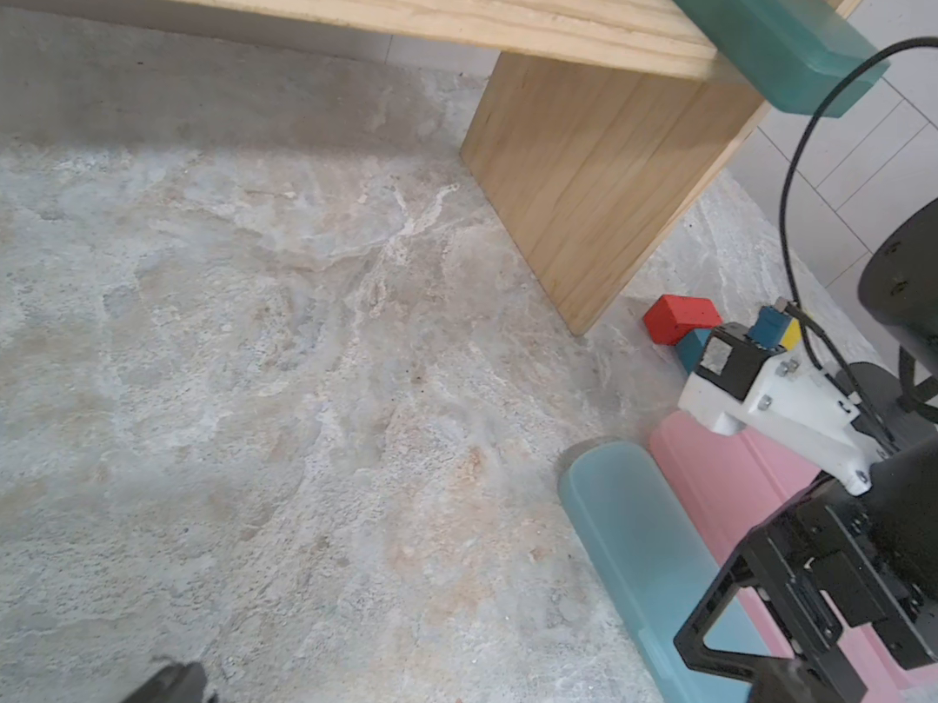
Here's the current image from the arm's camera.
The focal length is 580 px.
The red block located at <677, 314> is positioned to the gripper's right.
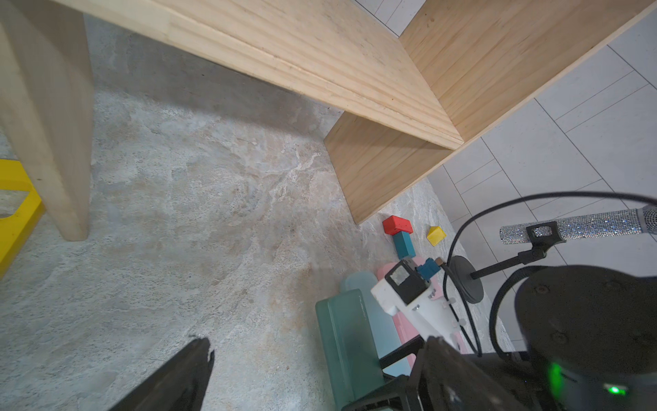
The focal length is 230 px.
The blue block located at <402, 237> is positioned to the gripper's right.
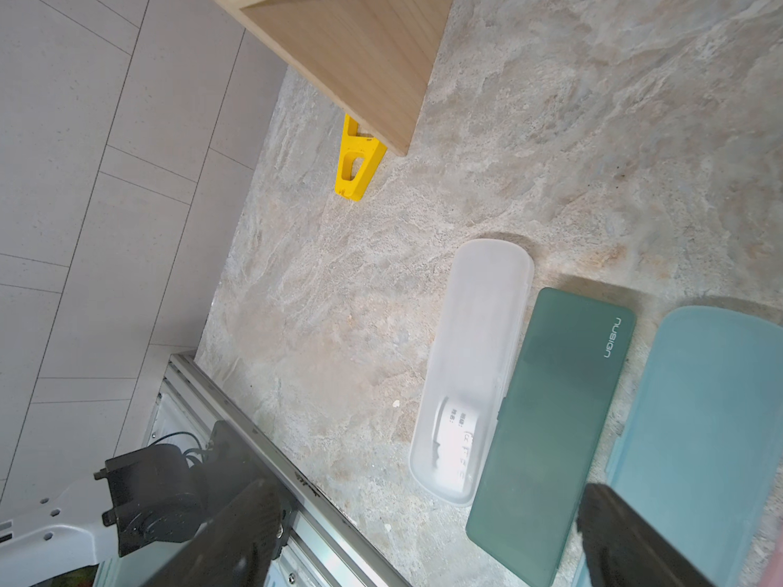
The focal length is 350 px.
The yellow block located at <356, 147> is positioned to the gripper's left.
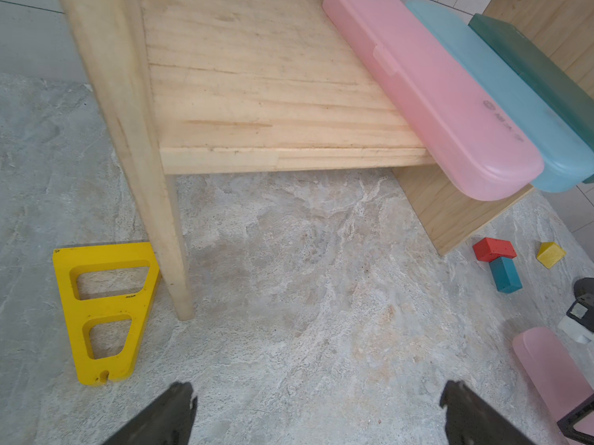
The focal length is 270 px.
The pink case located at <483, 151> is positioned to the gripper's right.
